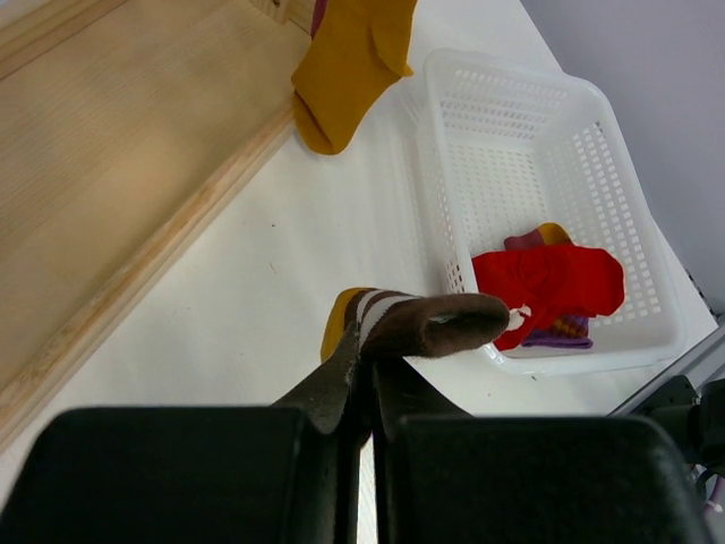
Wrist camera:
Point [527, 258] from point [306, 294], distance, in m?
Approximately 0.248 m.

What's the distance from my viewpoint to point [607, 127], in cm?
Approximately 54.2 cm.

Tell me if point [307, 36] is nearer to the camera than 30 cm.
No.

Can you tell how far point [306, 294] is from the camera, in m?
Approximately 0.438 m.

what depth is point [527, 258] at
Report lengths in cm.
Approximately 49.6 cm.

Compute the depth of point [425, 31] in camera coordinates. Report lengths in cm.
Approximately 63.3 cm.

